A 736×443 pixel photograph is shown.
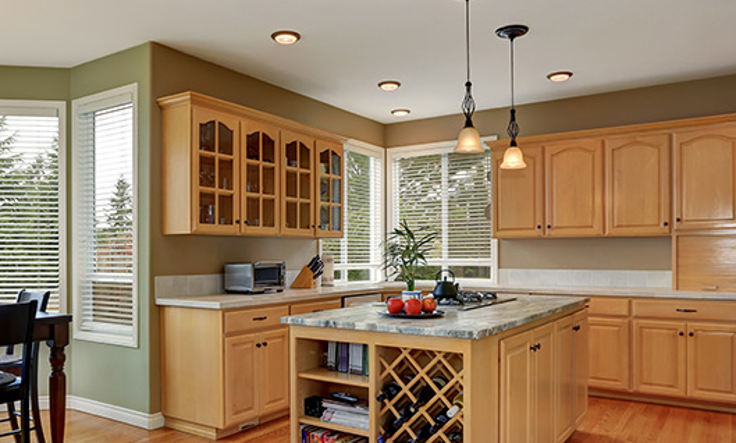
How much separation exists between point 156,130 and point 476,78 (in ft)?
8.42

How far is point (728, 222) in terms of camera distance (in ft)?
16.6

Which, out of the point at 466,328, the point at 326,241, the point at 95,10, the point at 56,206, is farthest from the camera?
the point at 326,241

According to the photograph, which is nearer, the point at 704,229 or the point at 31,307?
the point at 31,307

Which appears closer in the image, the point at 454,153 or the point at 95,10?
the point at 95,10

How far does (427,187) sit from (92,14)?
381cm

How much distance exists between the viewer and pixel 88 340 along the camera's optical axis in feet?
14.8

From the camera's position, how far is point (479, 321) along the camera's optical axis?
272cm

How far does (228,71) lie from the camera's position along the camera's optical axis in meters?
4.94

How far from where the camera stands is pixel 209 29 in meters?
4.11

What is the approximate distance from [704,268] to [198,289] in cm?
403

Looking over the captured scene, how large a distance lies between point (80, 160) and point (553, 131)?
4.07 meters

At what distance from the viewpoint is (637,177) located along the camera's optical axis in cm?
539

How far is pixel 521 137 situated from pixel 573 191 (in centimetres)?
76

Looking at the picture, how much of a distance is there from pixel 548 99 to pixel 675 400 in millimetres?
2798

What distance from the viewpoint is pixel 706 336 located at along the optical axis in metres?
4.83

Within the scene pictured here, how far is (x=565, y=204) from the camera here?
18.5 feet

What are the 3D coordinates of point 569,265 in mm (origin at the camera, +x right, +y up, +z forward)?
(1819, -417, 5911)

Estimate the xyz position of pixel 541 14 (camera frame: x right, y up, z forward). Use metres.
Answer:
(1.01, 1.20, 3.97)

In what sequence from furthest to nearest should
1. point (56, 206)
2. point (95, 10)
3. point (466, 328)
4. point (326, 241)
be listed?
point (326, 241) → point (56, 206) → point (95, 10) → point (466, 328)

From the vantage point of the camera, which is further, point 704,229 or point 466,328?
point 704,229

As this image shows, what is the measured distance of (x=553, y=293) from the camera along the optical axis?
5.51 metres

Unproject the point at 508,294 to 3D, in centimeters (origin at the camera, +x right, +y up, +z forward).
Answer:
(122, -66, 563)
